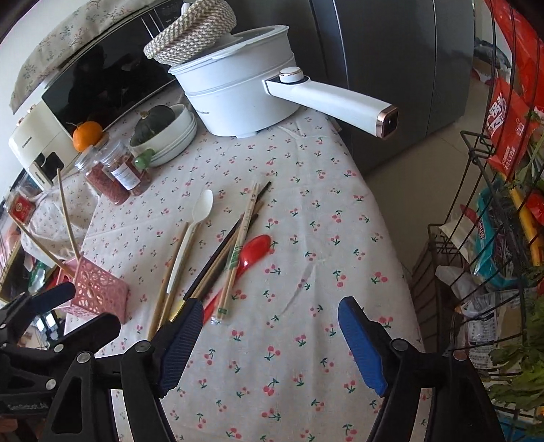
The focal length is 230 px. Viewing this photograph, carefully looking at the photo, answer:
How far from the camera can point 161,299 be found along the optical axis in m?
0.26

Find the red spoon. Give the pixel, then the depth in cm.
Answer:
[256, 248], 25.9 cm

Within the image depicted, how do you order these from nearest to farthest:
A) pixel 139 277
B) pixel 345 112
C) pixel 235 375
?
pixel 235 375
pixel 345 112
pixel 139 277

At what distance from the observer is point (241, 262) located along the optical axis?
255mm

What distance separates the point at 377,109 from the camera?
19.9 cm

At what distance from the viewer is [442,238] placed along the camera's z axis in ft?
0.96

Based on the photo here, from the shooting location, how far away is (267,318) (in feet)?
0.70

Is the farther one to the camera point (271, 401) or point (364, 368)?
point (271, 401)

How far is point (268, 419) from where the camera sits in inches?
5.77

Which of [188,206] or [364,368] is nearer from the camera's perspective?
[364,368]

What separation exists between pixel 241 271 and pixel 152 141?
0.33m

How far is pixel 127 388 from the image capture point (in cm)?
4.5

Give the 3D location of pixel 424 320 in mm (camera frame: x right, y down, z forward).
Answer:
(268, 167, 298)

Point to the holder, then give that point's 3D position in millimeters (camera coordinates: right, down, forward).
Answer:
[99,288], at (-236, 86, 230)

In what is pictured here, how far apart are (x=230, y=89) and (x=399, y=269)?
13.65 inches

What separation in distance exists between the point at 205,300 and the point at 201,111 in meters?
0.33

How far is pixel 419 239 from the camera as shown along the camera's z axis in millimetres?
519

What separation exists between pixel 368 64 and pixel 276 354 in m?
0.55

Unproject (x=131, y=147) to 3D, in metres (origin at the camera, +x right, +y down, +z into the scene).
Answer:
(-0.300, -0.165, 0.397)
